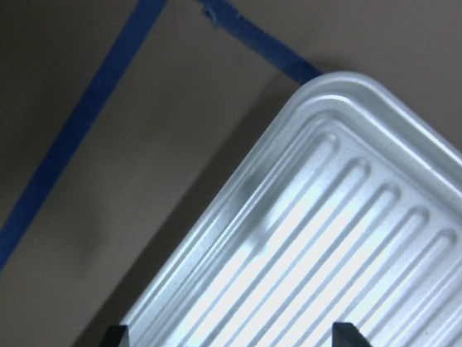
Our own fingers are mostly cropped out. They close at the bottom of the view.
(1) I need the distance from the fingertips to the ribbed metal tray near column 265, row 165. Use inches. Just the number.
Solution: 3.1
